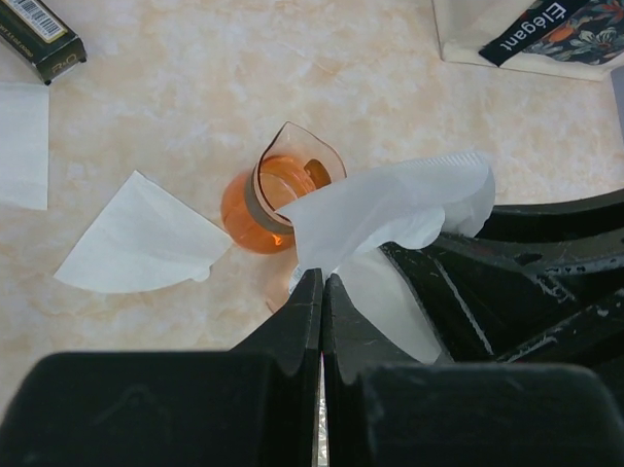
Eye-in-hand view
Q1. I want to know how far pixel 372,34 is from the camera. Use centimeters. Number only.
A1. 50.9

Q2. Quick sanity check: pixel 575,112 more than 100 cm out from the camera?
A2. No

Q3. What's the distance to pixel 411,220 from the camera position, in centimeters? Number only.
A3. 16.7

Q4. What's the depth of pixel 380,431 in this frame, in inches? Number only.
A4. 1.2

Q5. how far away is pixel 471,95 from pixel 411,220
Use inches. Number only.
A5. 18.3

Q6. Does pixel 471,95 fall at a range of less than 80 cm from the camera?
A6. Yes

